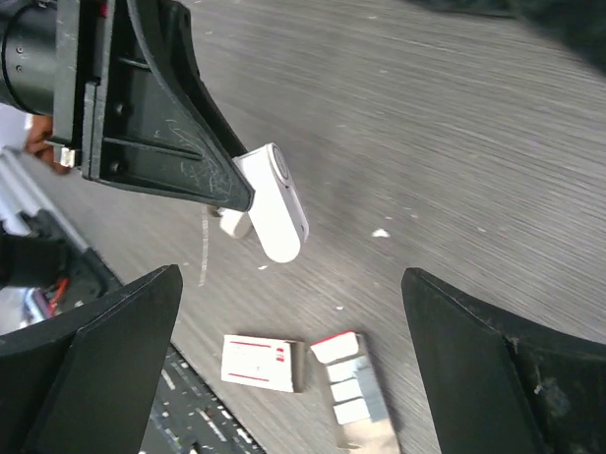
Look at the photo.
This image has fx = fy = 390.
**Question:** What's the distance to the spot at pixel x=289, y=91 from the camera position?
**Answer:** It's 0.354 m away.

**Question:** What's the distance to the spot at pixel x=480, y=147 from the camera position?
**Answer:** It's 0.262 m away.

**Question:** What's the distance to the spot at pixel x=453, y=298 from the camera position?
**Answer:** It's 0.108 m away.

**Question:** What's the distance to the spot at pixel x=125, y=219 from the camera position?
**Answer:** It's 0.440 m away.

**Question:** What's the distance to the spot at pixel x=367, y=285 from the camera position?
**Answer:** It's 0.283 m away.

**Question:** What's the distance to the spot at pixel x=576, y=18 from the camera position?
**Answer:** It's 0.219 m away.

